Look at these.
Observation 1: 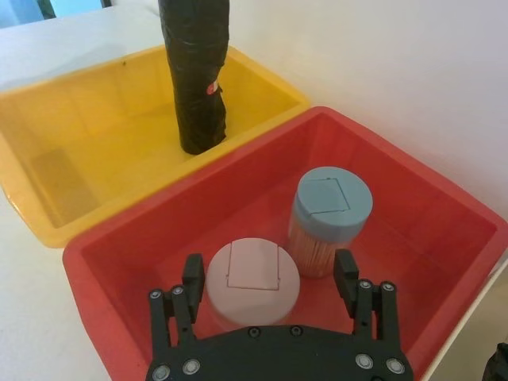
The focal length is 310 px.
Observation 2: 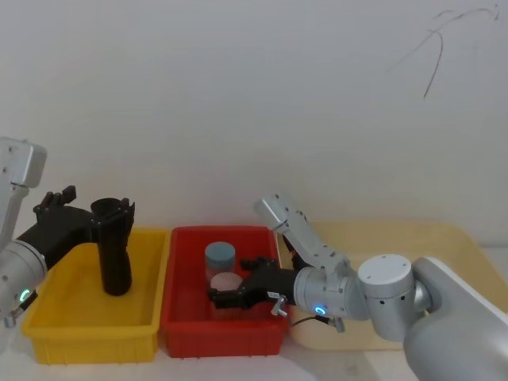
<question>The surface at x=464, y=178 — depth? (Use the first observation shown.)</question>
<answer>271 mm</answer>
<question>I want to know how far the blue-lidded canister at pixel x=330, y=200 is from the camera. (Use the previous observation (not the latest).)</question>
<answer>197 mm</answer>
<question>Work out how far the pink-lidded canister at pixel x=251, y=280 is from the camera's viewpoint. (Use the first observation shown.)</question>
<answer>167 mm</answer>
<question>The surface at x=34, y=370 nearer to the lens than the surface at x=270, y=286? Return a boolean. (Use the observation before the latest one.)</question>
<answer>false</answer>
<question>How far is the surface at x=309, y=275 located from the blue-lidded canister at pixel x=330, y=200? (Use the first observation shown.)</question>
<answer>77 mm</answer>
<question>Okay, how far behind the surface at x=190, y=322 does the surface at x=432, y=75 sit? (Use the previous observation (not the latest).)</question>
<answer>126 mm</answer>
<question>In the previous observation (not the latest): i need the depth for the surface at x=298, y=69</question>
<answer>362 mm</answer>
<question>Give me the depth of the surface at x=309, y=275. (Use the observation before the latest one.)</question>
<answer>244 mm</answer>
